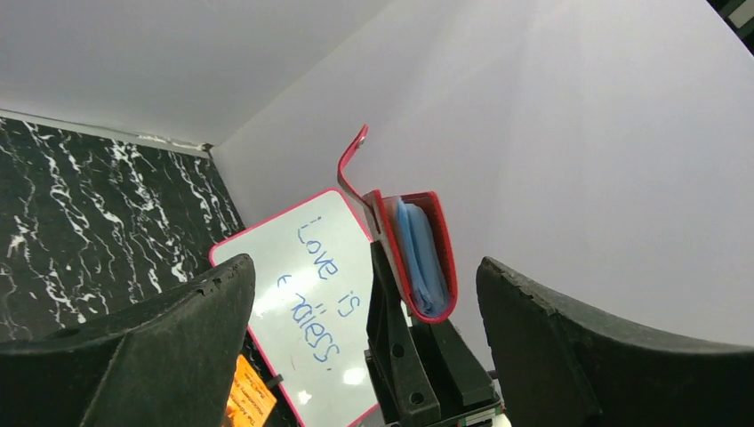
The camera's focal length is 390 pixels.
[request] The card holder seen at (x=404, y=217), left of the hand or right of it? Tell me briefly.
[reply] Right, judging by the image.
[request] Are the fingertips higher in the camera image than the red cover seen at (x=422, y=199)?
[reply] No.
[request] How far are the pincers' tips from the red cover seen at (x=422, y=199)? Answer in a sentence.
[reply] The red cover is 0.075 m away.
